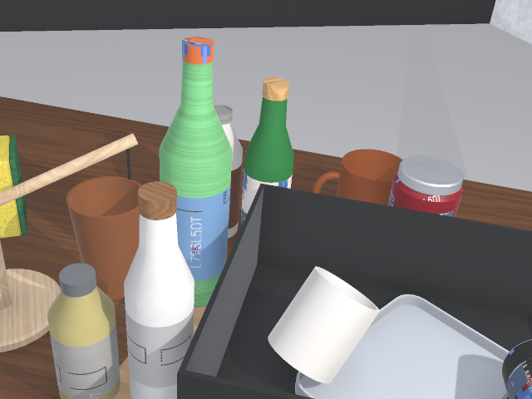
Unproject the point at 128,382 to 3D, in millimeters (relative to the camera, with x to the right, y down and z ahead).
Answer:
(-137, 182, 599)

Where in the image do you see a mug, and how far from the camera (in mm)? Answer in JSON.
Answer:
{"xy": [322, 326], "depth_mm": 564}

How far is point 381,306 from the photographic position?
2.365 feet

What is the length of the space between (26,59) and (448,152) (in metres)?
2.22

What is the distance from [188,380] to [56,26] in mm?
3592

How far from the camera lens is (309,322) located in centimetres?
56.9

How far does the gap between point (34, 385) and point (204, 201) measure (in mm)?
244

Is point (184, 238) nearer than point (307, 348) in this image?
No

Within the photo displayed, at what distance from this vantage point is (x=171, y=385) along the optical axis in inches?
21.66

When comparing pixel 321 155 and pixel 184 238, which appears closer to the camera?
pixel 184 238

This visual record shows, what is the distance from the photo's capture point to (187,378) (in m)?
0.46

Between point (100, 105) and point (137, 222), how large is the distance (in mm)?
2325

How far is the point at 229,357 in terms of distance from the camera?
635 millimetres

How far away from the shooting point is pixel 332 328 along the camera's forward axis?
0.56 meters

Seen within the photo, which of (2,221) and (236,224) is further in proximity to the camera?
(236,224)

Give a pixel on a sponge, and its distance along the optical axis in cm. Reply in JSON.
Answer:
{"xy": [7, 179], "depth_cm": 63.6}

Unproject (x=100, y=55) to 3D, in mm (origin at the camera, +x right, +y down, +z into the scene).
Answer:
(-921, -801, 3350)

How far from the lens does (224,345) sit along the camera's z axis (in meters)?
0.63

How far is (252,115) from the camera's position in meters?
2.83
